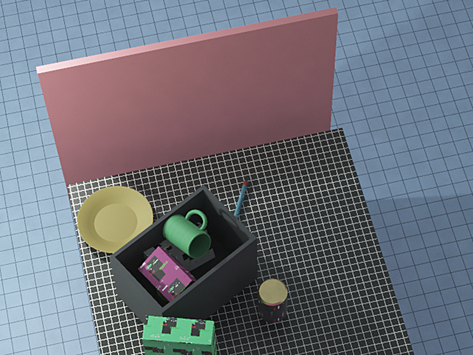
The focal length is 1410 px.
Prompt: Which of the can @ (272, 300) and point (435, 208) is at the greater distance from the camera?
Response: Point (435, 208).

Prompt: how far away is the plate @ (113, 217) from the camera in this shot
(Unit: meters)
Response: Approx. 3.70 m.

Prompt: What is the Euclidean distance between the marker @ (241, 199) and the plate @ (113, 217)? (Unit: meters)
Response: Approx. 0.34 m.

